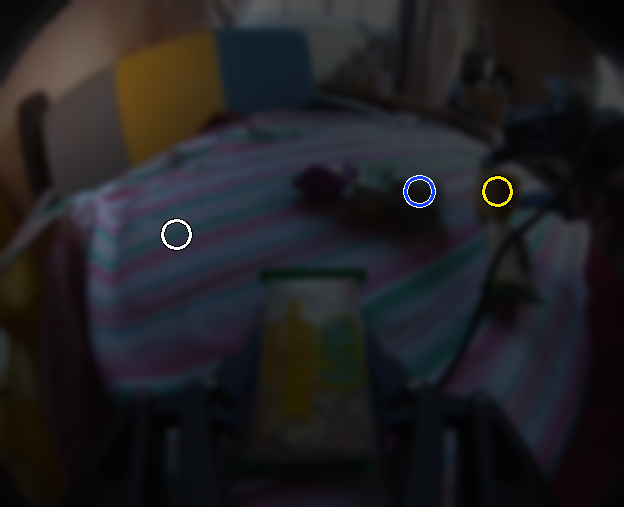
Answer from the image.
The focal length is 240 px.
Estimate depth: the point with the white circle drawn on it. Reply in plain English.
Roughly 18.3cm.
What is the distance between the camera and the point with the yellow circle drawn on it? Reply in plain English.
I'd say 18.3cm.
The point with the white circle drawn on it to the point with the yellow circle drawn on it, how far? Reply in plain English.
Close to 31.7cm.
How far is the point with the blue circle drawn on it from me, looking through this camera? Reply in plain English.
About 17.0cm.
